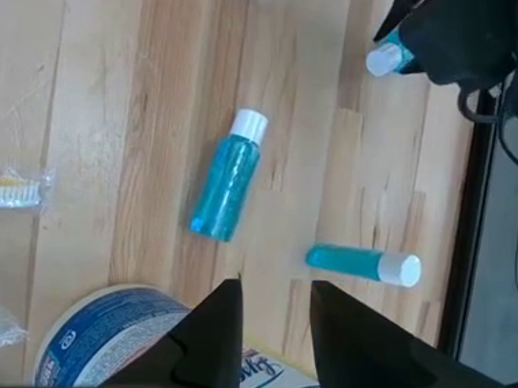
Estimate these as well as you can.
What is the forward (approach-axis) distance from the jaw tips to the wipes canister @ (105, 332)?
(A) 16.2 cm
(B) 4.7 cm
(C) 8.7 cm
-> C
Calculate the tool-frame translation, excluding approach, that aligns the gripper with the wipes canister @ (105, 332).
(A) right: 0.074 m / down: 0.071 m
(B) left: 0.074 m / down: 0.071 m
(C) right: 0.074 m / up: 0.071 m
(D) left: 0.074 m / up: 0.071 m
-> B
